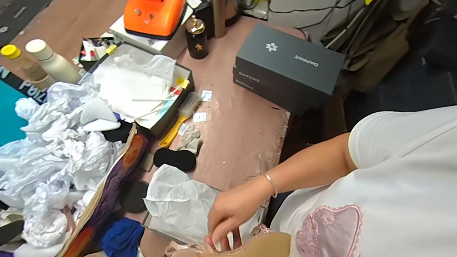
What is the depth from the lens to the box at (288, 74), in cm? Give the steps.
Opposite edges: (237, 52), (333, 90)
Physical span across the view ≈ 34.7 cm
Span in pixels = √((333 - 237)² + (90 - 52)²) = 103 px
Focal length ≈ 200 px
Depth = focal length · physical span / span in pixels = 200 · 34.7 / 103 = 67.4 cm
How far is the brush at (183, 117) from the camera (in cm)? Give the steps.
Opposite edges: (197, 94), (161, 147)
Physical span across the view ≈ 22.8 cm
Span in pixels = √((197 - 161)² + (147 - 94)²) = 64 px
Depth = focal length · physical span / span in pixels = 200 · 22.8 / 64 = 71.2 cm
